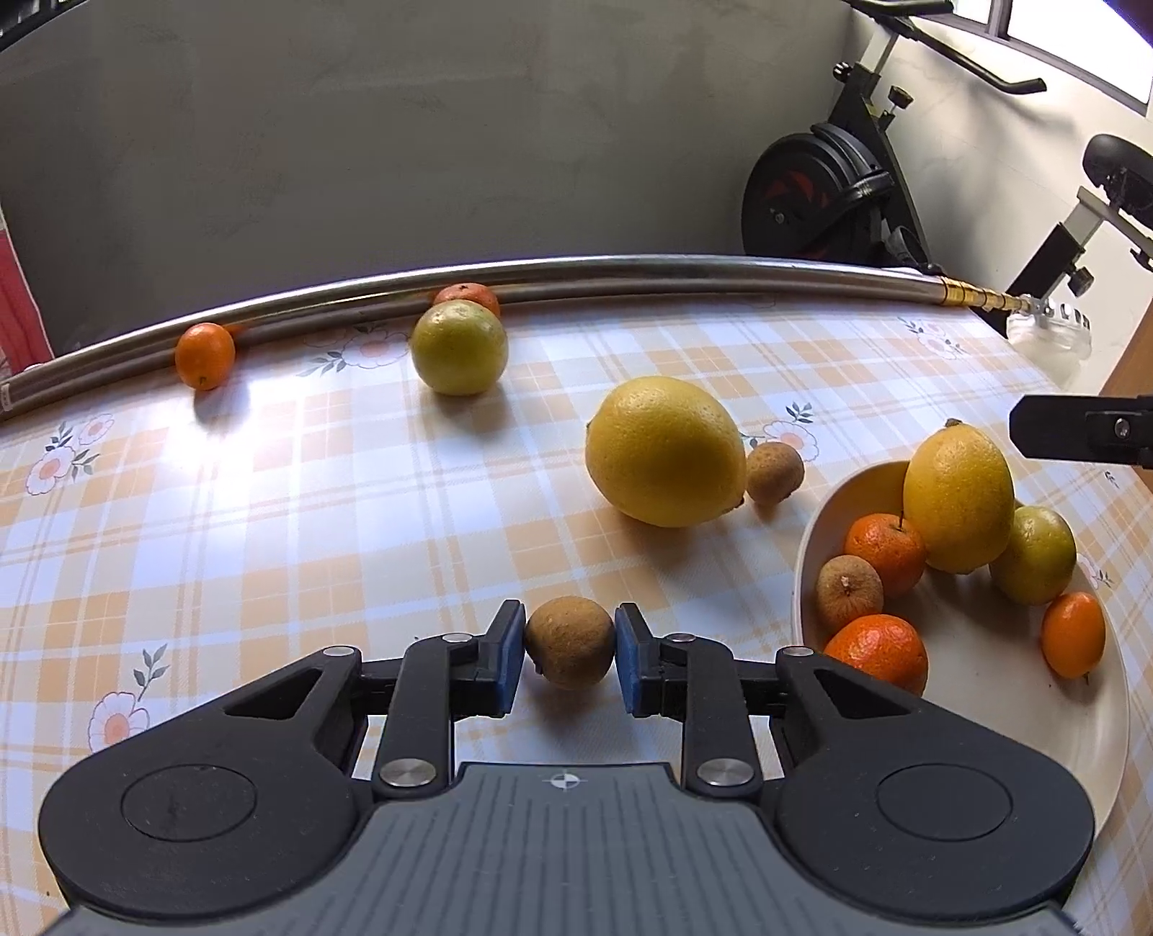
Two claims: the green-yellow fruit at (958, 482) is to the left of the lemon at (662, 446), or the green-yellow fruit at (958, 482) is to the right of the lemon, from the camera's view. Which direction appears in the false claim: right or left?
Answer:
Left.
If a reach ended at the green-yellow fruit at (958, 482) instead of the lemon, which way must the arm go to fix it, left or right?
Answer:
Left.
If this image were a map with north pointing down, which of the brown round fruit at (570, 635) or the lemon would lie further north?
Answer:
The brown round fruit.
Would a line sliding down from the top of the photo reach the brown round fruit at (570, 635) before the lemon?
Answer:
No.
